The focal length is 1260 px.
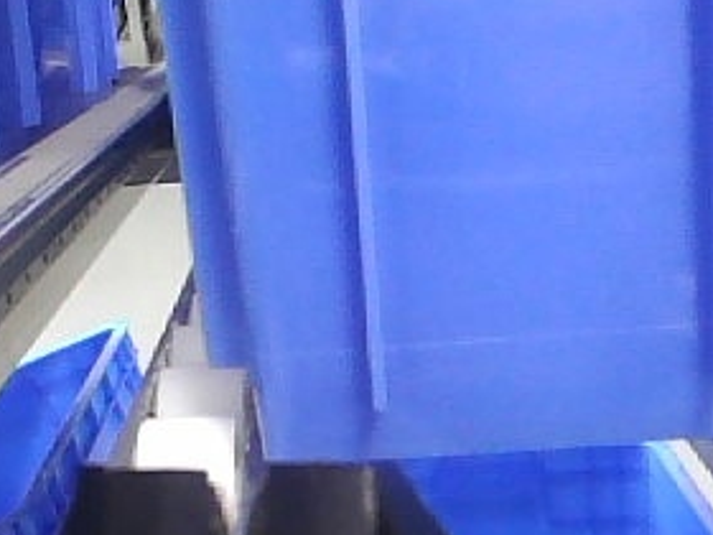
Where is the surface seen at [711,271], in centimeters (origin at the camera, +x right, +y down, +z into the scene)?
(7.3, 0.0, 26.9)

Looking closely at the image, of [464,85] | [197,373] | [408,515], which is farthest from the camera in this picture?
[197,373]

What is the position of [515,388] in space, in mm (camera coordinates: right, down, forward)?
(34, 26, 275)

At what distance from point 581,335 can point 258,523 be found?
181 millimetres

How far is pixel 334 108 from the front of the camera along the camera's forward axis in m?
0.249

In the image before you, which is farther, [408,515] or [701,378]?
[701,378]

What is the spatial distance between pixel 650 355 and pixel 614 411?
0.015 m

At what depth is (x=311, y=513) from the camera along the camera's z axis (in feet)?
0.337

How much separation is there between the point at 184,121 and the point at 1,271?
0.179 metres

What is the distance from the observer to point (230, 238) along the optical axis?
0.272 meters

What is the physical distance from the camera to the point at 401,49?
0.248 meters

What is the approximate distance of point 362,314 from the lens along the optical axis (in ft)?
0.859

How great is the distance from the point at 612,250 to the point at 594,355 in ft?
0.077

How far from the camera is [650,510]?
3.091 ft

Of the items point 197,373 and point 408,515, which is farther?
point 197,373

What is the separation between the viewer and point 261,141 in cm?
25.0

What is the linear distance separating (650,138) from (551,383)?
5.6cm

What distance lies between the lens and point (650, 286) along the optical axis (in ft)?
0.886

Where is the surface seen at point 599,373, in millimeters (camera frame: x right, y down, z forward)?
(51, 22, 277)

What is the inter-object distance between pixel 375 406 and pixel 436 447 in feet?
0.062

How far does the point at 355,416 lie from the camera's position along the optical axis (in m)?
0.268

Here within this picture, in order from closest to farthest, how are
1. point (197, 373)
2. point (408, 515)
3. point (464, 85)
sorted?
point (408, 515) < point (464, 85) < point (197, 373)
